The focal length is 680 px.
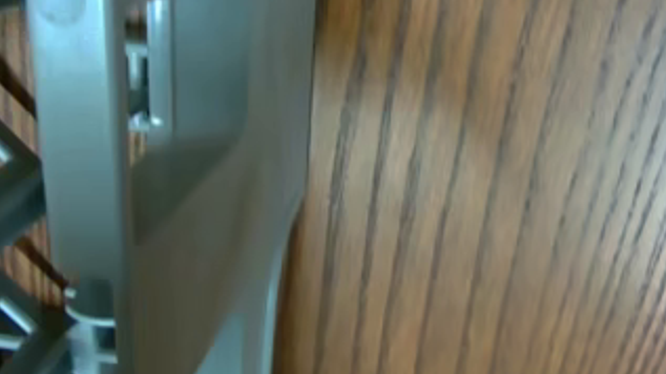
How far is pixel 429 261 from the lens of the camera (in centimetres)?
19.0

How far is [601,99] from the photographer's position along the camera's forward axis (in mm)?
168

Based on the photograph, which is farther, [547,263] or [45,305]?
[45,305]

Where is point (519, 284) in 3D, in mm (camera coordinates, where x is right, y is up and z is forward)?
(52, -27, 190)

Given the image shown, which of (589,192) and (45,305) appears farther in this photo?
(45,305)

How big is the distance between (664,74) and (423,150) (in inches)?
2.42

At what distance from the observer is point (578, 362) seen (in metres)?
0.20

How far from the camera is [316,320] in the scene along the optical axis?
0.20 m

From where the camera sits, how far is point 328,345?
0.674ft

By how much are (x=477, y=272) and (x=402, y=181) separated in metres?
0.03

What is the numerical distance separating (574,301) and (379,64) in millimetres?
87

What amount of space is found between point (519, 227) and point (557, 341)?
38 millimetres

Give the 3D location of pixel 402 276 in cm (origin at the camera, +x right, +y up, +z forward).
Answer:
(2.0, -2.5, 19.3)

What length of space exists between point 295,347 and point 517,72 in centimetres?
10.4

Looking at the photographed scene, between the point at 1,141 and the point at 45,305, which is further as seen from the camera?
the point at 45,305

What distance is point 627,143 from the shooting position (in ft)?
0.56

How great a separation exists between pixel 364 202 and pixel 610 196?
0.07m

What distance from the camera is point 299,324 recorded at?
20.4 centimetres

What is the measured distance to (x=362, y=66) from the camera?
17.2 centimetres

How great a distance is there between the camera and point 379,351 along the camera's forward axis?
0.669ft

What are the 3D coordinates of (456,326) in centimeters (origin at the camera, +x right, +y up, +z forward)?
(3.6, -4.1, 19.8)
